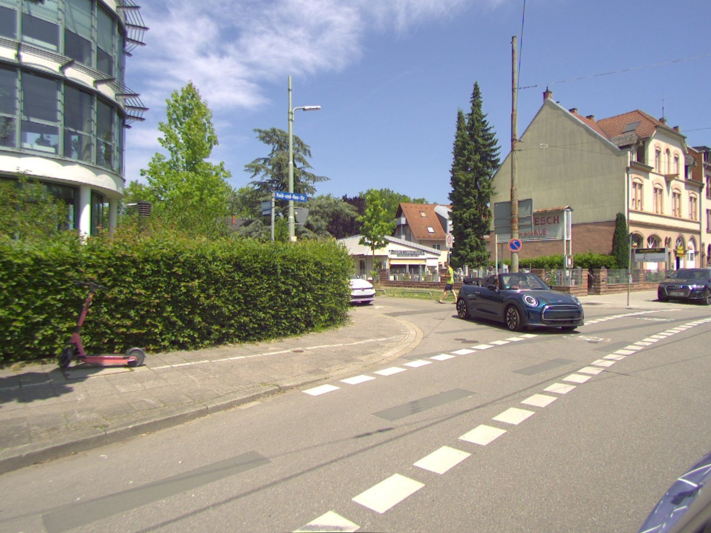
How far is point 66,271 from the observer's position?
6472 mm

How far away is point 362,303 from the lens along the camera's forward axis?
17.7m

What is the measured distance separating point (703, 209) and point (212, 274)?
51.1 metres

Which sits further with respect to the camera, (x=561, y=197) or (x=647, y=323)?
(x=561, y=197)

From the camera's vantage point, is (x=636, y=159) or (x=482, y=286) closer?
(x=482, y=286)

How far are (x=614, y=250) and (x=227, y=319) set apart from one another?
35319 mm

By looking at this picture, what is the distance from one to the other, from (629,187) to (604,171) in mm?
2296

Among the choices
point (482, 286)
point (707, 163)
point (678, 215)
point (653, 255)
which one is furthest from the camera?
point (707, 163)

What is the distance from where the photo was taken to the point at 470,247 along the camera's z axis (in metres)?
43.9

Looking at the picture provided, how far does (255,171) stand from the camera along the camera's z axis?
231 ft

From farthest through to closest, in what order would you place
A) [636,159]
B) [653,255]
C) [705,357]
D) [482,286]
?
1. [636,159]
2. [653,255]
3. [482,286]
4. [705,357]

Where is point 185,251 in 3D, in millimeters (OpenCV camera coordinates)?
(-2975, -259, 7575)

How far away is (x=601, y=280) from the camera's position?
82.6 ft

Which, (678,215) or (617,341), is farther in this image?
(678,215)

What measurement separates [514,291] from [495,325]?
1.13 m

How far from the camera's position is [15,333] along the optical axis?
6.11 m

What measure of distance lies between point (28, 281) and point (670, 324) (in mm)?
14460

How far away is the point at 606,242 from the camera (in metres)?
35.8

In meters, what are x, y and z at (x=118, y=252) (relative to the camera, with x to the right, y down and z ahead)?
(-3.81, -0.22, 6.94)

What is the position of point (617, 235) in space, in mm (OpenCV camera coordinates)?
(19818, -2279, 34217)

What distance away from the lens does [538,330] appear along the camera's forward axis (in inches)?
416

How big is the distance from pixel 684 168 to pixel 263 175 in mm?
55807

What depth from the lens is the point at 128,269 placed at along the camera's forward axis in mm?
6994
